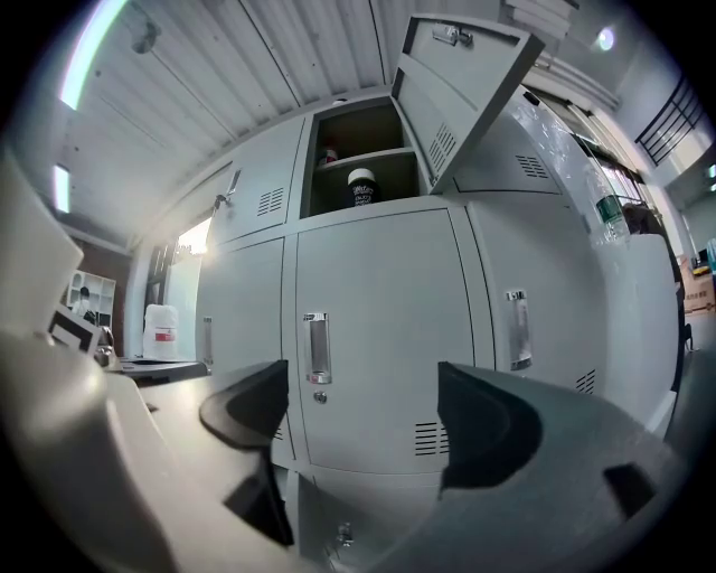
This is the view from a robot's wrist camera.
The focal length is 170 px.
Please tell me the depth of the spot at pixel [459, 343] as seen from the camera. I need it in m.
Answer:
Maybe 0.199 metres.
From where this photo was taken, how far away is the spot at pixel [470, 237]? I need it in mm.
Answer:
It's about 218 millimetres away.
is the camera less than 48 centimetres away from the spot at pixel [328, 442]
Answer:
Yes.
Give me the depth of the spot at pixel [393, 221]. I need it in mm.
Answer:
I'd estimate 252 millimetres.
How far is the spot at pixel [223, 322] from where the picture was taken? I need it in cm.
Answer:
29.5 centimetres or so.
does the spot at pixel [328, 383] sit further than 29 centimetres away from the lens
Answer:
No.
